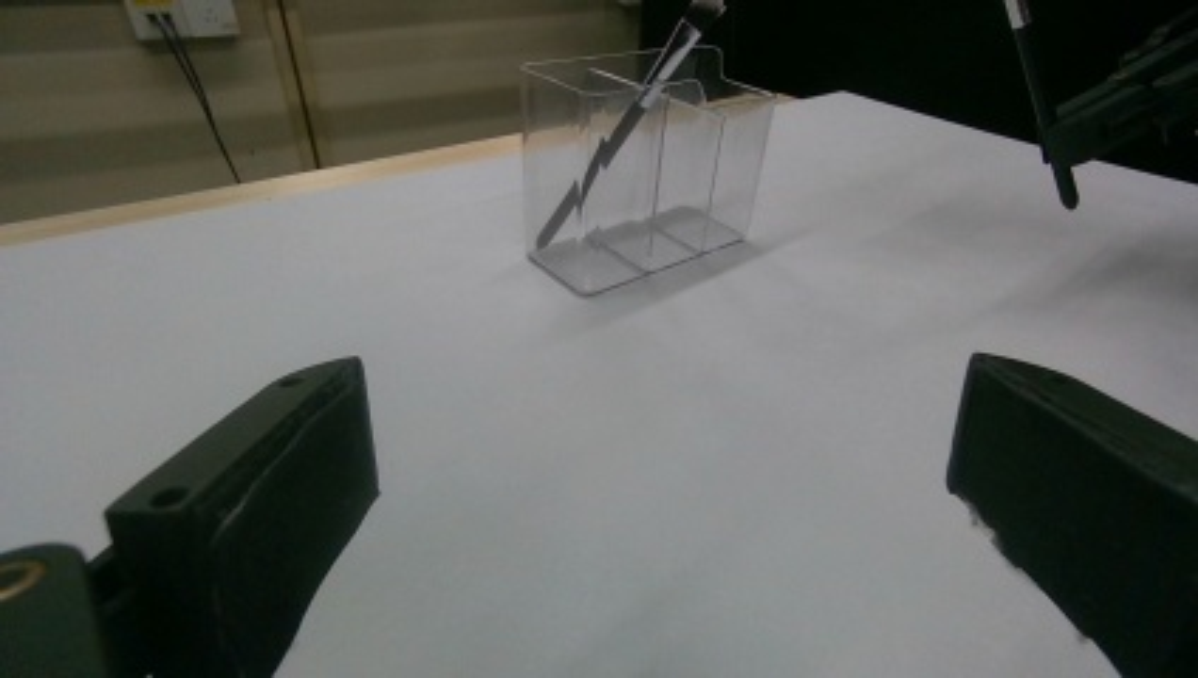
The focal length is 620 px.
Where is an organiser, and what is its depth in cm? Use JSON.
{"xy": [645, 170], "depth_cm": 29.0}
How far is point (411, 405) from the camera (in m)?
0.24
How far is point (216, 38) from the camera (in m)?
1.18
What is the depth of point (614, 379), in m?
0.26
